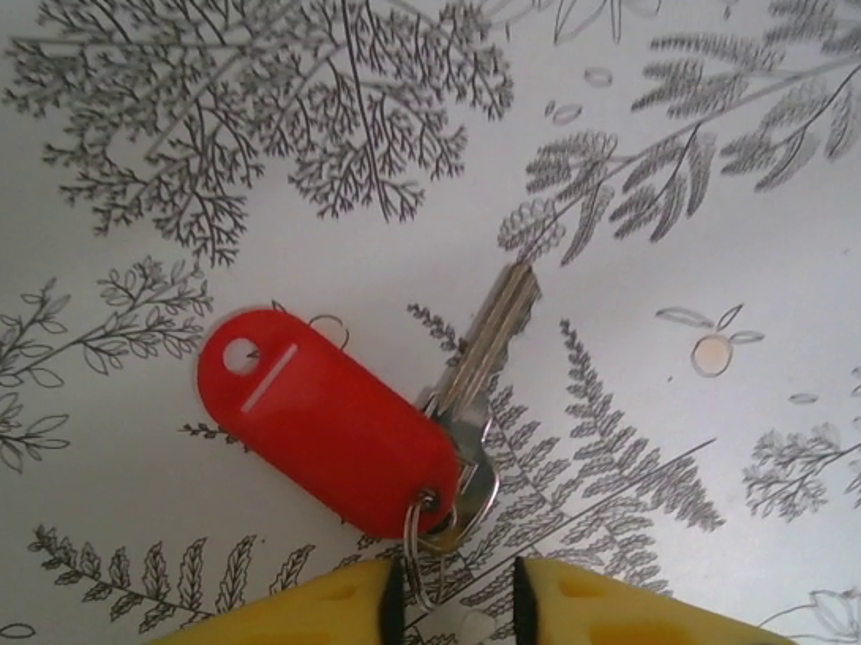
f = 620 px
- width of the red key at (307, 408): 0.9 inches
- the red key at (307, 408) span: 2.0 inches
- the silver key at (458, 403) depth: 4.3 inches
- distance camera to the red key at (307, 408): 4.0 inches
